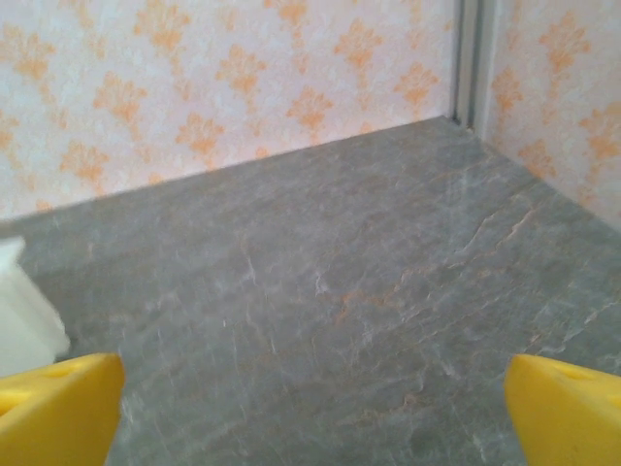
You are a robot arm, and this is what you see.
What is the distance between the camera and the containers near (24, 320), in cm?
23.3 cm.
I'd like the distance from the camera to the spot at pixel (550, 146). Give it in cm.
39.6 cm.
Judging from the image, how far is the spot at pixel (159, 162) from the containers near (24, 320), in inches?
11.1 in.
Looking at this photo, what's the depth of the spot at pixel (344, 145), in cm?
46.8 cm.
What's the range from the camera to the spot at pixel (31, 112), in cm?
41.9 cm.
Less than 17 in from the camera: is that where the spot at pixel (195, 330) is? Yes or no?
Yes.
